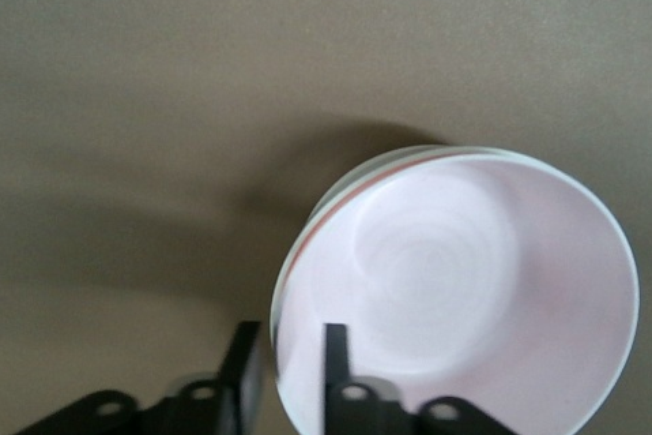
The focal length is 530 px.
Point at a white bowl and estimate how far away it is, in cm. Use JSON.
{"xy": [477, 273], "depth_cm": 20.1}
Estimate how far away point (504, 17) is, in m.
0.18
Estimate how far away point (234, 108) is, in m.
0.19
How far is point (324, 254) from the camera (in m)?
0.19
